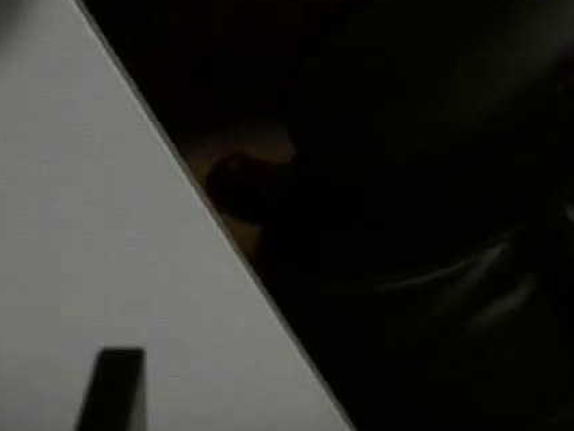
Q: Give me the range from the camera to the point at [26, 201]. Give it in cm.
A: It's roughly 46.0 centimeters from the lens.
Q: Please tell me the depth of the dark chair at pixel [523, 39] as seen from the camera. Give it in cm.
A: About 54.0 centimeters.
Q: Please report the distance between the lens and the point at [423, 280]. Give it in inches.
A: Roughly 30.3 inches.
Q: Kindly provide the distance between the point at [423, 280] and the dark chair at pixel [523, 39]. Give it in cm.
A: I'd say 27.0 centimeters.
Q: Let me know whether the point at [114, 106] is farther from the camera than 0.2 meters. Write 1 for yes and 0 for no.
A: 1
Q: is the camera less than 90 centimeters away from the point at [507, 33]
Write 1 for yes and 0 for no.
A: 1
